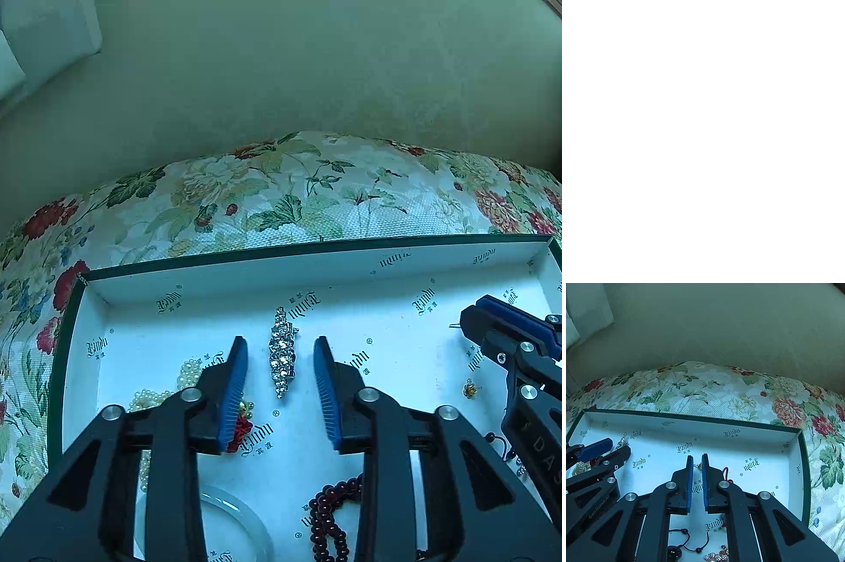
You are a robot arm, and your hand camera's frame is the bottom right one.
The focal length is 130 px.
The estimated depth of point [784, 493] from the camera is 11 cm.
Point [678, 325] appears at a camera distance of 25 cm.
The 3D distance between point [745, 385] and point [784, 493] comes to 18 cm.
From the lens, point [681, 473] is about 9 cm away.
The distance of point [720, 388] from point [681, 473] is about 16 cm.
